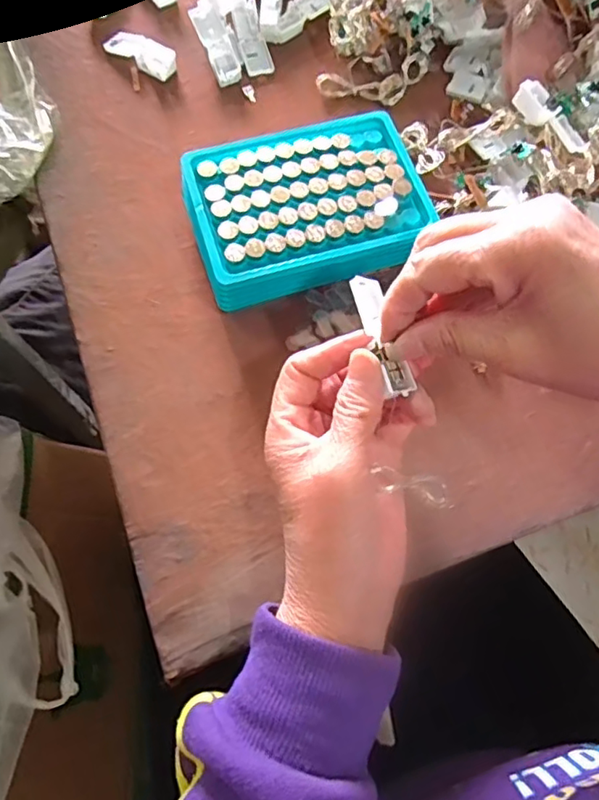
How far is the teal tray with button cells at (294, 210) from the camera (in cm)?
34.6
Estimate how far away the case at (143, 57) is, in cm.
41.6
